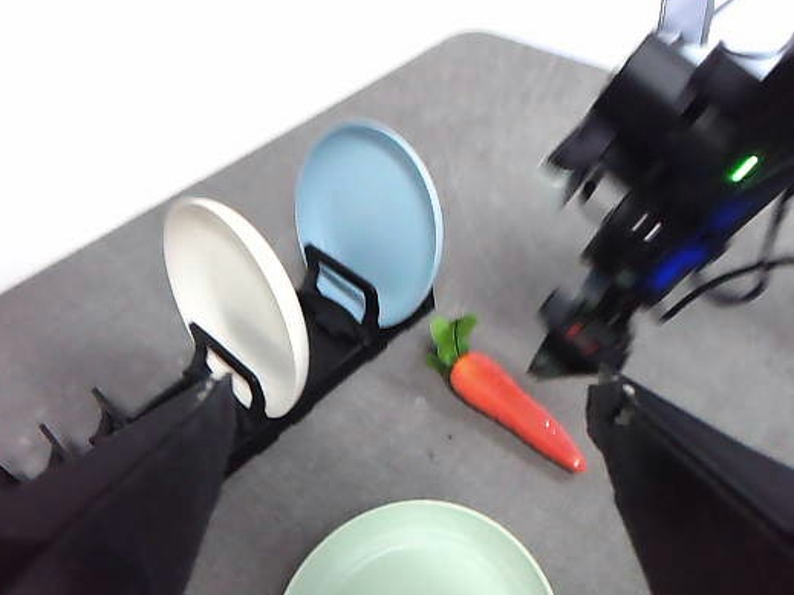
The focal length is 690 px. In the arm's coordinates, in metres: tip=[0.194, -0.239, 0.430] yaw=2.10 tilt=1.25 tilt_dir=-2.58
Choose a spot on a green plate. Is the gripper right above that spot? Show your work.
Green plate: pixel (416, 571)
Where the gripper would land: below the picture
Offset right in the picture: about -0.038 m
Offset up in the picture: about 0.173 m
Picture right, in the arm's axes = (cos(yaw), sin(yaw)) = (cos(2.10), sin(2.10)) = (-0.505, 0.863)
Picture up, in the arm's axes = (-sin(yaw), cos(yaw)) = (-0.863, -0.505)
Move = offset right * picture right + offset up * picture up = -0.038 * (-0.505, 0.863) + 0.173 * (-0.863, -0.505) = (-0.130, -0.120) m
New position = tip + move = (0.194, -0.239) + (-0.130, -0.120) = (0.064, -0.359) m
Distance to move = sqrt((-0.130)^2 + (-0.120)^2) = 0.177 m
Lined up (within 0.02 m)? 0.177 >= 0.02, so no
